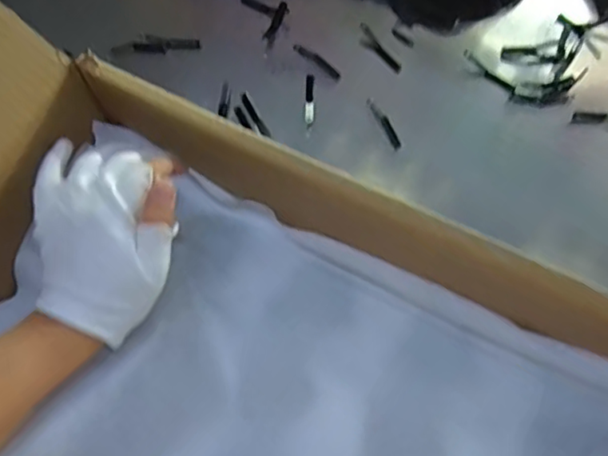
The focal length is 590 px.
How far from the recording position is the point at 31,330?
0.364m

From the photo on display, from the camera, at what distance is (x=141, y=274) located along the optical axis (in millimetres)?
381

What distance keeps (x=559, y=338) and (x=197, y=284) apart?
0.866 ft

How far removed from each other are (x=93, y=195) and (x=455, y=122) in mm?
292

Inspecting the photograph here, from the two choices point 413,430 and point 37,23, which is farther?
point 37,23

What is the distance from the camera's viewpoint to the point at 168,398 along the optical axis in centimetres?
40.7

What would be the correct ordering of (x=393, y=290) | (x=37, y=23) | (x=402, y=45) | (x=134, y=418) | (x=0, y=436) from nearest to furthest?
(x=0, y=436)
(x=134, y=418)
(x=393, y=290)
(x=402, y=45)
(x=37, y=23)

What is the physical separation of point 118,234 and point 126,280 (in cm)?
3.0

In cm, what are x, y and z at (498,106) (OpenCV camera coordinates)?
(16.3, -10.2, 49.5)

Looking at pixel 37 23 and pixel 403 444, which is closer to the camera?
pixel 403 444

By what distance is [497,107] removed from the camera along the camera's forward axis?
1.622ft

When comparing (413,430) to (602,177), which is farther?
(602,177)

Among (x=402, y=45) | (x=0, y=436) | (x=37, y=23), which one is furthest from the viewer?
(x=37, y=23)

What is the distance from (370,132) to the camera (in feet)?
1.608

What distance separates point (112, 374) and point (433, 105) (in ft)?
1.068

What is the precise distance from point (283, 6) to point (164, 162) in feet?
0.715

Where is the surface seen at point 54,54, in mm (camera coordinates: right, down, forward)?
(-186, -129, 445)

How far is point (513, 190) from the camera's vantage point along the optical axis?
1.612 feet

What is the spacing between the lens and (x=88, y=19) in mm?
621

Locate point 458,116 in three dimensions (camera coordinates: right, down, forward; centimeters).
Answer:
(12.9, -9.3, 49.5)

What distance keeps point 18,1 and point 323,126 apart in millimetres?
330

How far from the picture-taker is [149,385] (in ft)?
1.329

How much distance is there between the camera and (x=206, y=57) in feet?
1.700
